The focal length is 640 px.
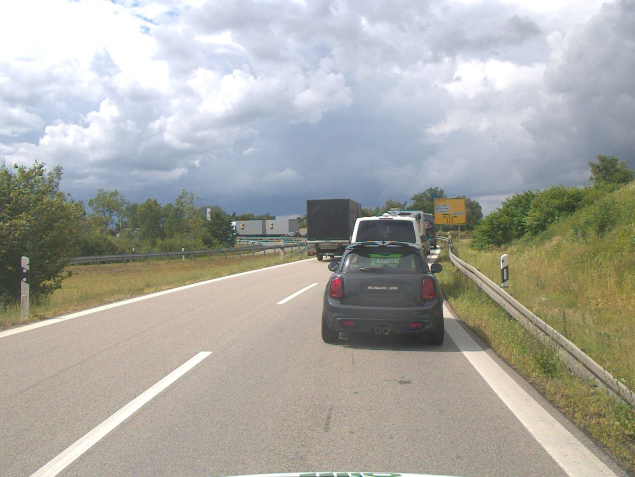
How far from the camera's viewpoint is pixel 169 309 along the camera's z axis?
13491 mm

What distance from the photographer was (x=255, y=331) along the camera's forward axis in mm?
10170

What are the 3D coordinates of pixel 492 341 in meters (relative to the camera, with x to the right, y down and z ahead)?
(2.51, 1.40, 9.22)

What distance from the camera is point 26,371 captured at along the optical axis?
7.30 m

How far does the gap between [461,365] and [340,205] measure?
26.7m

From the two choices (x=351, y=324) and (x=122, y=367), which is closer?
(x=122, y=367)

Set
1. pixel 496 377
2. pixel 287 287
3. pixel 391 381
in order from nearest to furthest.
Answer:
pixel 391 381
pixel 496 377
pixel 287 287

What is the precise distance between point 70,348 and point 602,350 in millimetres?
6936

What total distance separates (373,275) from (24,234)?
526 inches

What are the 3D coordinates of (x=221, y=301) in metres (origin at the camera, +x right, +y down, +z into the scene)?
(-2.25, 1.40, 14.97)

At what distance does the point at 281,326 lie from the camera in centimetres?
1074

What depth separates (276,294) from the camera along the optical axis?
16.4 metres

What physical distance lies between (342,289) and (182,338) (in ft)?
8.45

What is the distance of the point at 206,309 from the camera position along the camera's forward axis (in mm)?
13297

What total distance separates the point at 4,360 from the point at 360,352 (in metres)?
4.45

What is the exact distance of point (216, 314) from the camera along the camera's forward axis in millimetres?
12432

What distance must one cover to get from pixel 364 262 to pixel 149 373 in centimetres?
331

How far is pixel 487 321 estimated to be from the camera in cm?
1095

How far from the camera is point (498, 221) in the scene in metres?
58.6

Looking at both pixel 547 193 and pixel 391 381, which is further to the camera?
pixel 547 193

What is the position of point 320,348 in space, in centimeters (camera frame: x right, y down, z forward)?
(4, 142, 874)

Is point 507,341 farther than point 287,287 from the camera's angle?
No

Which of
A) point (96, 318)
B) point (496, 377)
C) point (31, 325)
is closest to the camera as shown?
point (496, 377)
